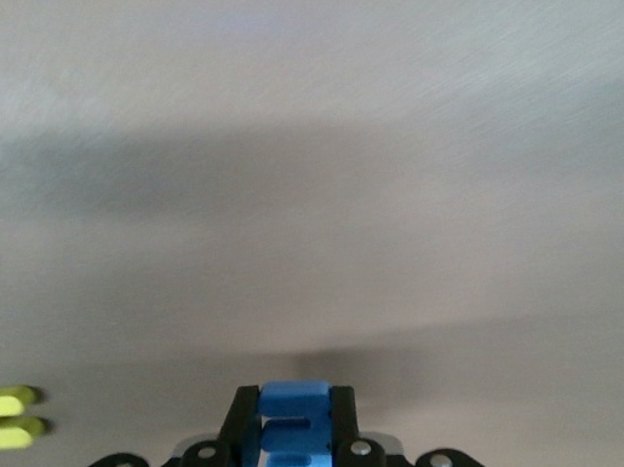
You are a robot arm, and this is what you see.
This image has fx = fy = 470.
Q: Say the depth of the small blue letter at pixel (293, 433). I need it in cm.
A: It's about 14.4 cm away.
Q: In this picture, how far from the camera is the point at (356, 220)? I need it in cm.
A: It's roughly 16.9 cm from the lens.
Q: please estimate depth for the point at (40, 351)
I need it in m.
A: I'd say 0.186 m.
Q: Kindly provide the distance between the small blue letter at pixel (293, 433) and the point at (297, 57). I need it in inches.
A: approx 4.8 in
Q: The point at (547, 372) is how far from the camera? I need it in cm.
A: Its depth is about 18.0 cm.
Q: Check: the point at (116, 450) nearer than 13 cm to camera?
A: no
